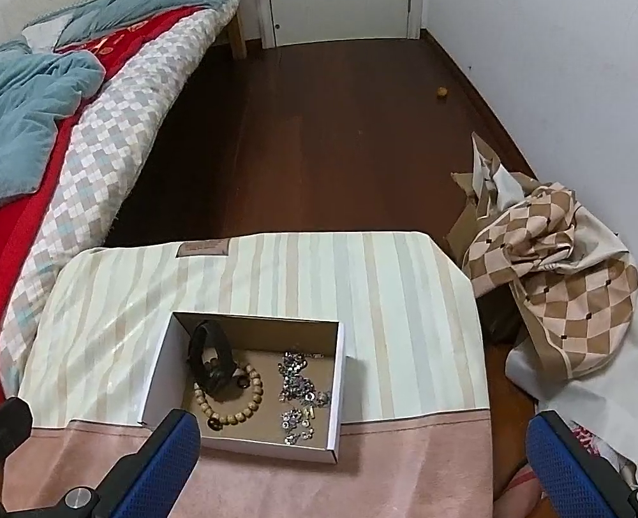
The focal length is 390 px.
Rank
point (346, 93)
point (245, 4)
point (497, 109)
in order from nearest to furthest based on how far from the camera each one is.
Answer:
1. point (497, 109)
2. point (346, 93)
3. point (245, 4)

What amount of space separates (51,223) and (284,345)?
49.5 centimetres

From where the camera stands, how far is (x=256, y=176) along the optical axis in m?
1.343

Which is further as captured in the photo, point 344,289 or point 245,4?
point 245,4

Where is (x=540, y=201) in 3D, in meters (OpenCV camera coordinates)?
(0.454, -0.130, 0.719)

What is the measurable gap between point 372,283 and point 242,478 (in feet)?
0.866

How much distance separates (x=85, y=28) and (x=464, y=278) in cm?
206.4

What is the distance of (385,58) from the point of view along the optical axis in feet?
6.298

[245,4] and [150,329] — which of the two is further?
[245,4]

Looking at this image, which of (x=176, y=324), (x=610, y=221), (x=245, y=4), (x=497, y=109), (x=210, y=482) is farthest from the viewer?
(x=245, y=4)

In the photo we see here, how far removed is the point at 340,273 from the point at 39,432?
443mm

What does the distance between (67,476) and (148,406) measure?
16.8 centimetres

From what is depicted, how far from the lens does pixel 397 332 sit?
1.384 feet

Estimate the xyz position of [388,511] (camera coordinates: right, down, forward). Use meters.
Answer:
(0.059, 0.232, 0.304)

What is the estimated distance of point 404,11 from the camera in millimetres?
1969

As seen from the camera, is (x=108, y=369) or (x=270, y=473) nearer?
(x=270, y=473)

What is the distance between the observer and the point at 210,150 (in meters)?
1.473

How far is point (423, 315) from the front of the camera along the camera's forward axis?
42.9 centimetres

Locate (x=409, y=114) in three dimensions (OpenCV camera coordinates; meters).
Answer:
(0.360, -0.610, 1.533)

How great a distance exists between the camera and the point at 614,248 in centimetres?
62.1

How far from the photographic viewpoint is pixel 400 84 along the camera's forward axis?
5.619ft

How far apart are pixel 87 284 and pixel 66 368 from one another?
0.133m

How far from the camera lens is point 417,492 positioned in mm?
312
